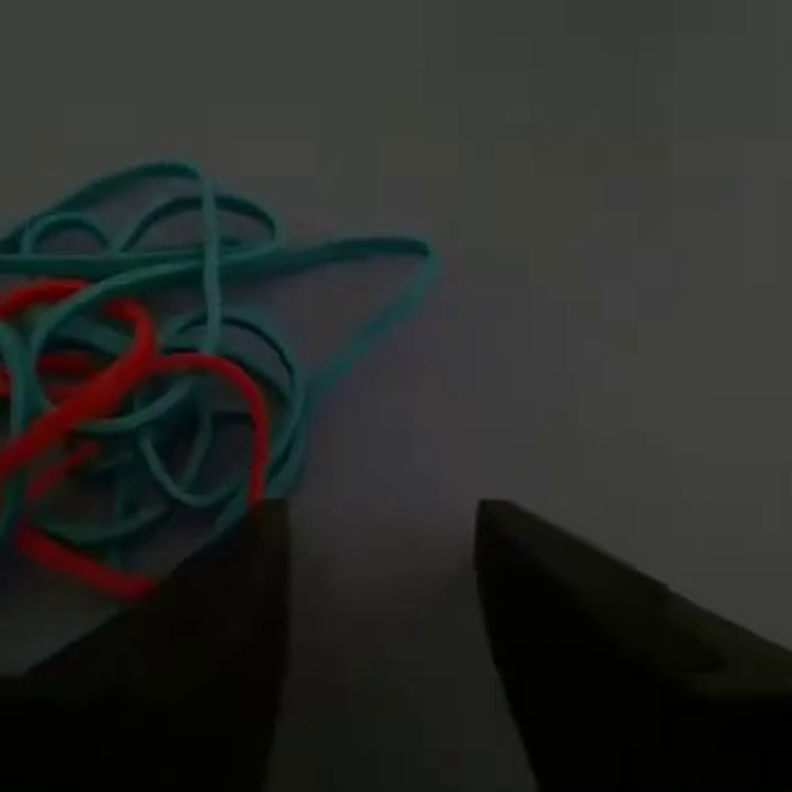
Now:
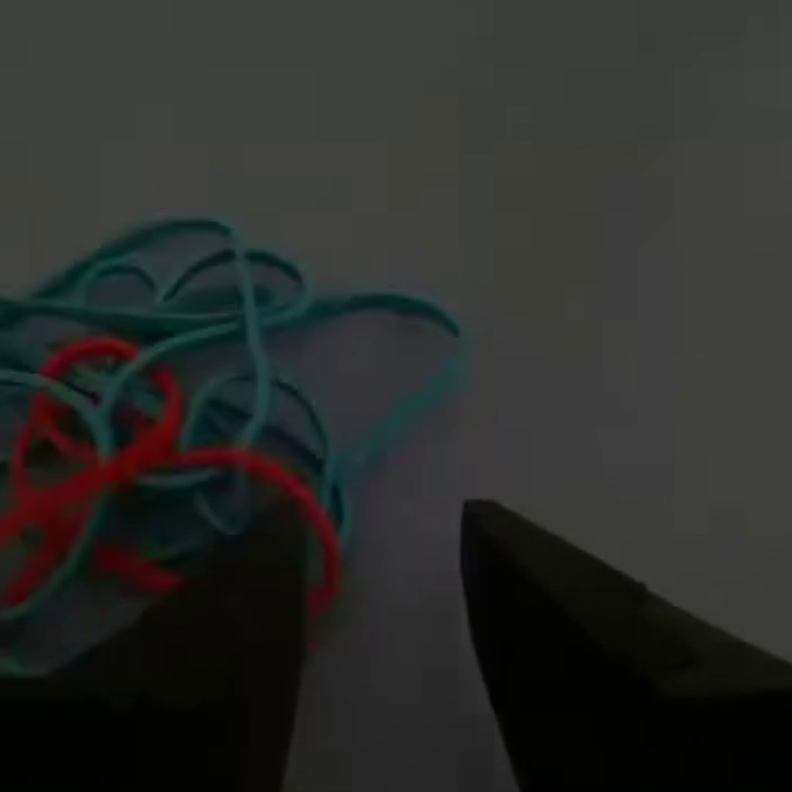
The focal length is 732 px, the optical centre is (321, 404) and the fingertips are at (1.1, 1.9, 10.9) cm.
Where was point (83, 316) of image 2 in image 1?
[32, 269]
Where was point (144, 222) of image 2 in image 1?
[106, 173]
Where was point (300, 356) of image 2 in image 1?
[273, 308]
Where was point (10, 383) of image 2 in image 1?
out of view
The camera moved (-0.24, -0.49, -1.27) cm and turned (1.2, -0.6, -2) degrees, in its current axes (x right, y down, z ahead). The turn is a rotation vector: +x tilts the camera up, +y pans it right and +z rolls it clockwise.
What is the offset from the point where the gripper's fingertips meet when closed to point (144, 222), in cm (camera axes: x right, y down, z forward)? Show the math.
Match in image 1: (106, 173)
Lens distortion: small
Corrected for the turn = (106, 173) rotated by (-1.2, 0.6, 2) degrees = (123, 183)
Shift in y = 183 - 222 = -39 px
Pixels from centre = 183 - 404 = -221 px
Depth = (focal length · move down - pixels from centre · move ahead) / shift = (732 · (-0.49) - (-221) · (-1.27)) / (-39) = (-358.68 - 280.67) / (-39) = -639.35 / (-39) = 16.4 cm
Right of the camera = (x - centre x) · depth / focal length = (144 - 321) · 16.4 / 732 = -4.0 cm
Down from the camera = (y - centre y) · depth / focal length = (222 - 404) · 16.4 / 732 = -4.1 cm
Offset = (right, down, depth) - fingertips = (-4.0, -4.1, 16.4) - (1.1, 1.9, 10.9) = (-5.1, -6.0, 5.5) cm
If I closed now, would that point be between the fingertips? no
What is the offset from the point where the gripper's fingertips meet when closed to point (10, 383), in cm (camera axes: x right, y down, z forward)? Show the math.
Match in image 1: out of view, so can't triangulate
Depth by eye ≈ 13.4 cm
Right of the camera = (x - centre x) · depth / focal length = (10 - 321) · 13.4 / 732 = -5.7 cm
Down from the camera = (y - centre y) · depth / focal length = (383 - 404) · 13.4 / 732 = -0.4 cm
Offset = (right, down, depth) - fingertips = (-5.7, -0.4, 13.4) - (1.1, 1.9, 10.9) = (-6.8, -2.3, 2.5) cm
If I closed now, would that point be between the fingertips? no
